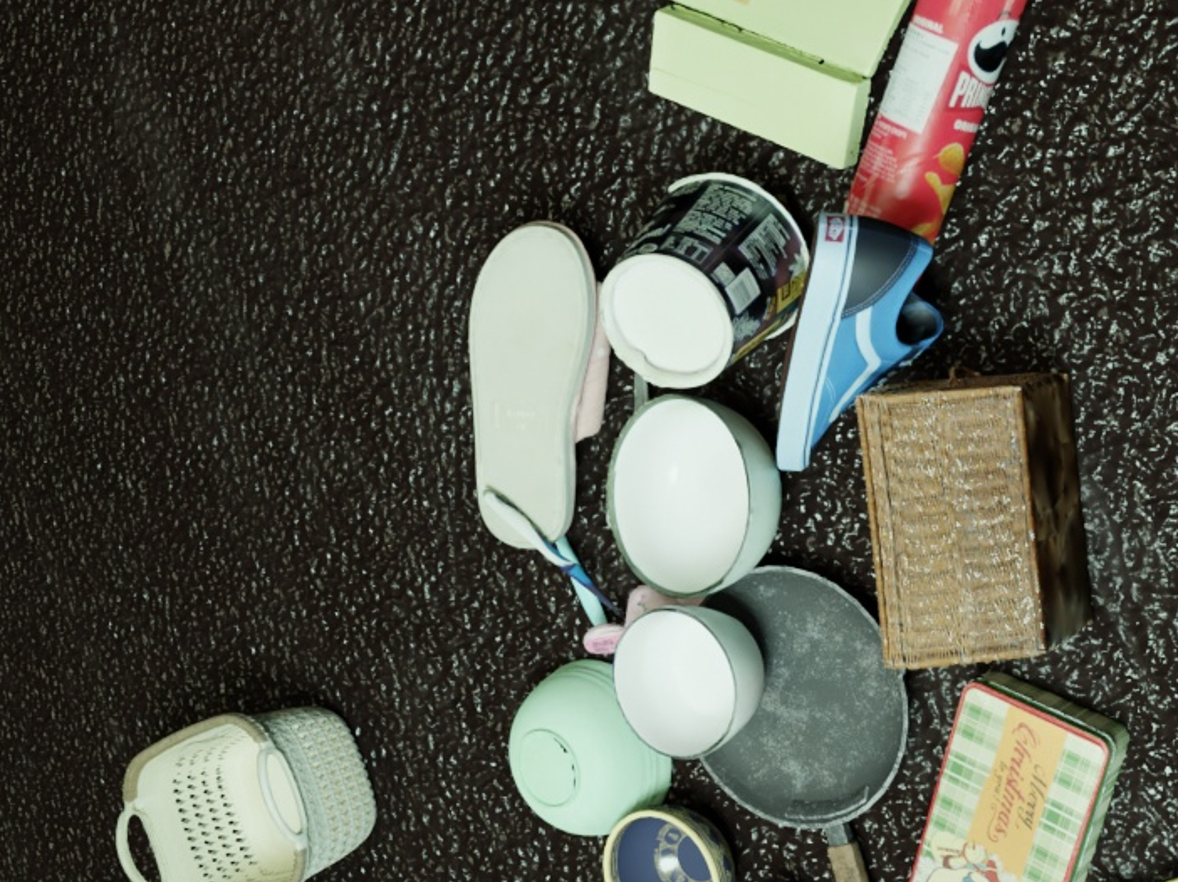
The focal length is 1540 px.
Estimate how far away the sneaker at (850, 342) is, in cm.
105.6
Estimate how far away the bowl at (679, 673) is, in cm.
116.5
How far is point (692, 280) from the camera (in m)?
1.052
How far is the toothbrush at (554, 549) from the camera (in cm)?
126.2
